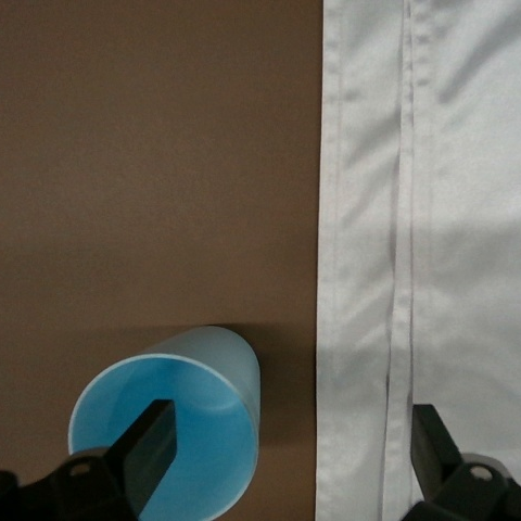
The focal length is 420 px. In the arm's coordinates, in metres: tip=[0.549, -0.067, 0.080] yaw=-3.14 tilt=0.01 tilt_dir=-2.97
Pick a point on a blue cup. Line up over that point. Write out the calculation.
Blue cup: pixel (211, 434)
Where the gripper would land: (301, 358)
Offset right in the image ~ -0.051 m
Offset up in the image ~ -0.037 m
Image right, in the arm's axes = (cos(yaw), sin(yaw)) = (cos(-3.14), sin(-3.14)) = (-1.000, -0.002)
Image up, in the arm's axes = (-sin(yaw), cos(yaw)) = (0.002, -1.000)
Move = offset right * image right + offset up * image up = -0.051 * (-1.000, -0.002) + (-0.037) * (0.002, -1.000) = (0.051, 0.037) m
New position = tip + move = (0.549, -0.067) + (0.051, 0.037) = (0.600, -0.030) m
Distance to move = sqrt(0.051**2 + 0.037**2) = 0.063 m
Lined up already (within 0.02 m)? 0.063 >= 0.02, so no
